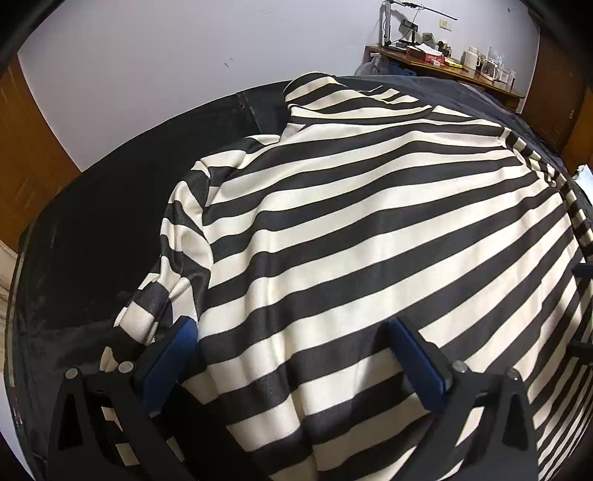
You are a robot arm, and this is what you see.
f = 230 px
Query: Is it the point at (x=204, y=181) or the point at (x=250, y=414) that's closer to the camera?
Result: the point at (x=250, y=414)
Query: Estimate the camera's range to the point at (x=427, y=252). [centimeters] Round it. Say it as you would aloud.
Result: thirteen centimetres
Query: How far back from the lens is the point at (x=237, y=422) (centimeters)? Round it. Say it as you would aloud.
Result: ten centimetres
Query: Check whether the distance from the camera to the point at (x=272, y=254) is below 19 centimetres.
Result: yep
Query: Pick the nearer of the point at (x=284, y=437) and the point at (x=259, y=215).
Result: the point at (x=284, y=437)
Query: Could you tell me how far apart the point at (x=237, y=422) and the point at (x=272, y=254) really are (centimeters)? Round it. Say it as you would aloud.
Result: ten centimetres
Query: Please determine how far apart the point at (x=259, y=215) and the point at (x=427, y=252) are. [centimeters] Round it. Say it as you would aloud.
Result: twelve centimetres
